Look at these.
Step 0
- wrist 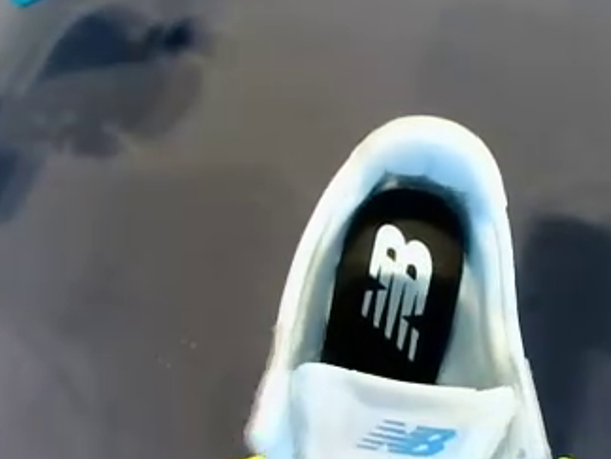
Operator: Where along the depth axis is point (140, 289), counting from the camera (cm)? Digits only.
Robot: 24.6
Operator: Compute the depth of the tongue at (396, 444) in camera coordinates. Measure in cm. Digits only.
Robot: 11.8
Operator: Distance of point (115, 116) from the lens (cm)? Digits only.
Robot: 28.4
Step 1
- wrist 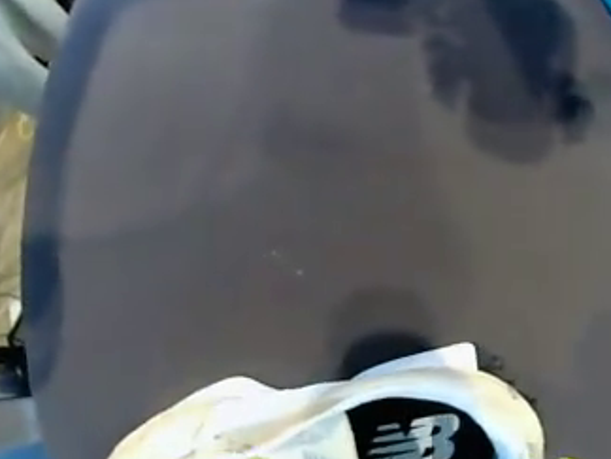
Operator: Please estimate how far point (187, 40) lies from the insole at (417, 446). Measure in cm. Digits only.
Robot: 40.4
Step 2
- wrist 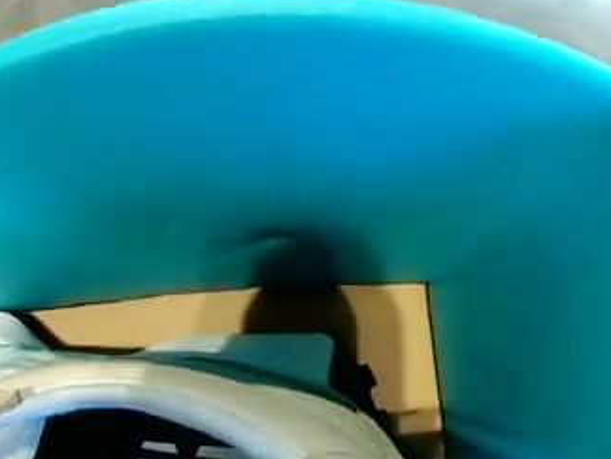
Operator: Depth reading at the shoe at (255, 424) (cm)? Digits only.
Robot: 6.8
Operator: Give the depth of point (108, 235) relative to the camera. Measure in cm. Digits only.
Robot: 11.1
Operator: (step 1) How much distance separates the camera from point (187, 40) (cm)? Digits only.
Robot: 36.4
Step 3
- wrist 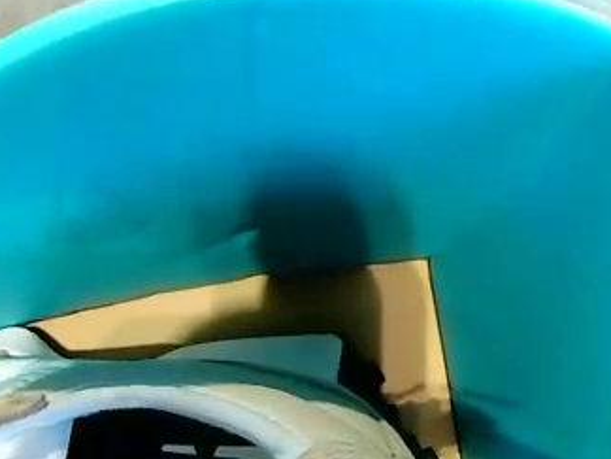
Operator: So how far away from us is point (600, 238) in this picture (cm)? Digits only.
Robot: 6.7
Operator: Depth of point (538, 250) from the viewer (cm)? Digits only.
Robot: 9.0
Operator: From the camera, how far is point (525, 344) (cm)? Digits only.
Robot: 10.0
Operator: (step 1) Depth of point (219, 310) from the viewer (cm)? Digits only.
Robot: 27.3
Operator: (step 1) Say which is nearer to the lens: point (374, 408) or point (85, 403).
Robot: point (374, 408)
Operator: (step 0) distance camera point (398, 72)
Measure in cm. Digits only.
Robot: 25.8
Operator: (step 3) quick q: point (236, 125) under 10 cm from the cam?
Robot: yes
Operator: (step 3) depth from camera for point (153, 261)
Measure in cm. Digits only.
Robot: 13.0
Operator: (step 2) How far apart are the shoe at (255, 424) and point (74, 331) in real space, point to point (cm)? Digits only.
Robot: 13.9
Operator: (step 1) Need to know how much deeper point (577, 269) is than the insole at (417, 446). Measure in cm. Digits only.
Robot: 4.8
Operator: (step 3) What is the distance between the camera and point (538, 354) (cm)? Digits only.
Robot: 9.3
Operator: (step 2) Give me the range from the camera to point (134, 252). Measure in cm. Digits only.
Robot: 12.4
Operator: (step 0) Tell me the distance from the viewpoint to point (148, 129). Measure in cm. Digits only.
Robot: 27.4
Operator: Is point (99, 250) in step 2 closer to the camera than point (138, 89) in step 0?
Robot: yes
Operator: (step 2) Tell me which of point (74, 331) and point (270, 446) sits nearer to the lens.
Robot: point (270, 446)
